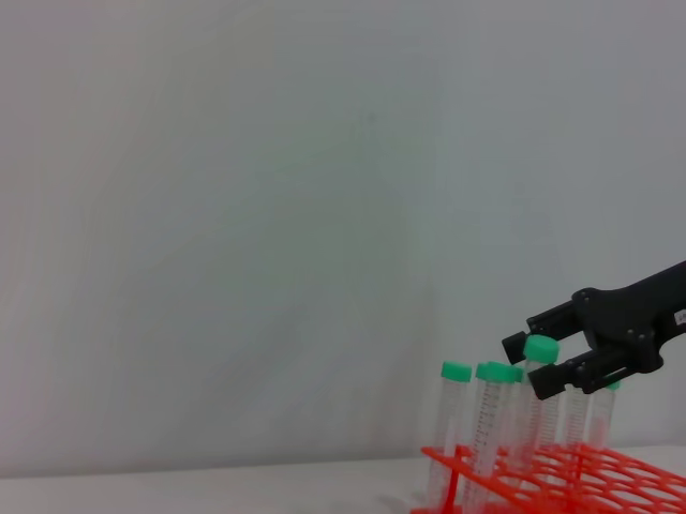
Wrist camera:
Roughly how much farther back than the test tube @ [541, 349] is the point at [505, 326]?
approximately 9.1 inches
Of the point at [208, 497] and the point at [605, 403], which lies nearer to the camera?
the point at [208, 497]
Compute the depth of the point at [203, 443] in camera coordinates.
approximately 20.5 inches
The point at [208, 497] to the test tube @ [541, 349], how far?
approximately 9.8 inches
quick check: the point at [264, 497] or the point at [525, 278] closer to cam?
the point at [264, 497]
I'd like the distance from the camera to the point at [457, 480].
approximately 17.8 inches
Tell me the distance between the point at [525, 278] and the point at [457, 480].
approximately 11.5 inches
